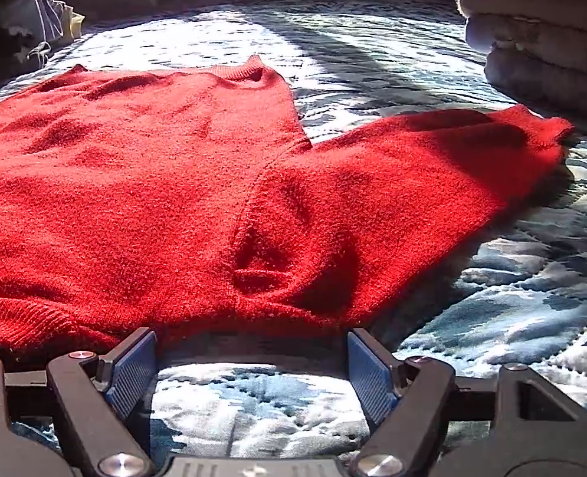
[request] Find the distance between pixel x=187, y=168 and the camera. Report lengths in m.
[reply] I'd estimate 0.241 m.
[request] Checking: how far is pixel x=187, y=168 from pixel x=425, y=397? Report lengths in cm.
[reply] Roughly 19.7 cm.
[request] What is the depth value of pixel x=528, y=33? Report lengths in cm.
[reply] Its depth is about 41.5 cm.
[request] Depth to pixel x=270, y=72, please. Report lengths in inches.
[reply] Maybe 15.6 in.
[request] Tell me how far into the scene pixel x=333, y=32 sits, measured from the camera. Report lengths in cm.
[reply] It's roughly 72.5 cm from the lens.
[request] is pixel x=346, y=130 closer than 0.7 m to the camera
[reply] Yes
